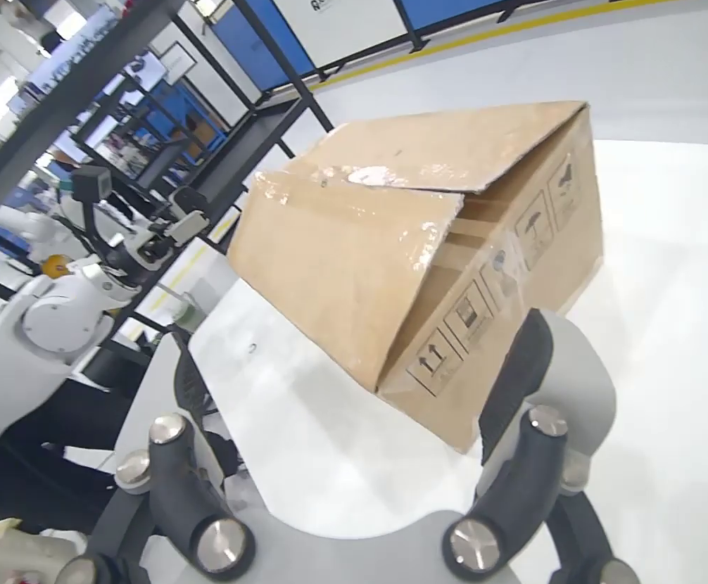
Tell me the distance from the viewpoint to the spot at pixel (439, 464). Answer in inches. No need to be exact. That's 12 inches.
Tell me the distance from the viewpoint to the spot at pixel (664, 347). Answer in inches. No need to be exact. That's 10 inches.
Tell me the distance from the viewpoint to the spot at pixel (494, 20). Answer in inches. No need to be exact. That's 91 inches.
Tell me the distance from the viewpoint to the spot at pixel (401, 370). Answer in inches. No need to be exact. That's 8 inches.
